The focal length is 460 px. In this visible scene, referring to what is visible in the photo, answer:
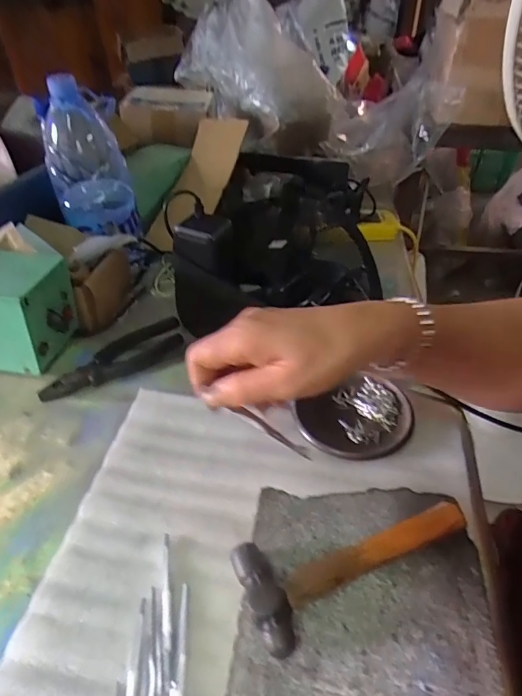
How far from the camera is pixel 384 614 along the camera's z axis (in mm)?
277

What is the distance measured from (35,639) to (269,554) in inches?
6.80

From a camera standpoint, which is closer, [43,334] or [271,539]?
[271,539]

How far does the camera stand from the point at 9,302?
0.45 m

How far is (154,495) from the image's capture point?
398 millimetres

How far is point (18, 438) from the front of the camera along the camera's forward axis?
44.6 cm

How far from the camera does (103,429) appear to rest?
17.75 inches

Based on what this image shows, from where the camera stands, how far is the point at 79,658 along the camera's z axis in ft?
1.00

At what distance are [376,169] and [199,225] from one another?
1.571ft

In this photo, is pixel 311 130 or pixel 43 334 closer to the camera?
pixel 43 334

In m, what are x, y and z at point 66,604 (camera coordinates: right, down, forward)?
(-0.140, 0.185, 0.331)

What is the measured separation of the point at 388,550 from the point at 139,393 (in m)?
0.29

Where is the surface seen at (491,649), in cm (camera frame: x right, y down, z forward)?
(13.3, 17.4, 26.4)

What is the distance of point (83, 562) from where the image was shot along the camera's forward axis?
0.35 metres

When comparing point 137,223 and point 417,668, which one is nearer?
point 417,668

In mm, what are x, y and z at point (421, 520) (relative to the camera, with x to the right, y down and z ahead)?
(108, 116, 307)

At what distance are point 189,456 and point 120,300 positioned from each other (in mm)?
278

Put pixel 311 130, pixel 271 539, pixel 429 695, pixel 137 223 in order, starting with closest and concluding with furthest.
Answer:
pixel 429 695 < pixel 271 539 < pixel 137 223 < pixel 311 130

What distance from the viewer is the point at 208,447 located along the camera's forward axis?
43.1cm

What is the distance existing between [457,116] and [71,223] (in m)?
0.69

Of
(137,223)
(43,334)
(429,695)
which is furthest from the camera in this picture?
(137,223)

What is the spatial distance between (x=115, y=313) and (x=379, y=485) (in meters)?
0.40

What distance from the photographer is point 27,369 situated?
506mm
